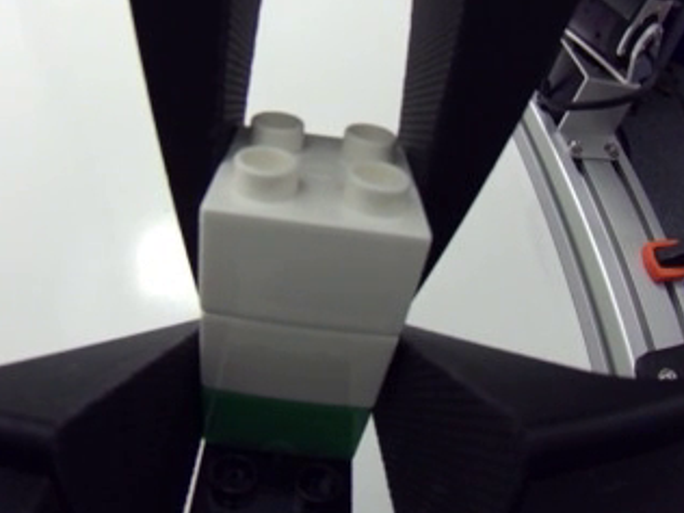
Between pixel [27, 252] and pixel [193, 191], the one lying at greater depth is pixel [27, 252].
Between pixel [299, 373] and pixel [133, 202], the one lying at greater depth is pixel [133, 202].
Between pixel [141, 288] and pixel [553, 182], the one lying at greater depth is pixel [553, 182].
Measured point to point, pixel [133, 202] and pixel [135, 176] are 2.3 centimeters apart.
The distance between the lens and pixel [135, 176] is 31.1 centimeters.
The distance separating pixel [193, 191] and pixel [299, 373] is roughly 3.5 centimeters.
A straight line from pixel [27, 252] to pixel [553, 182] would be 36.3 centimeters long.
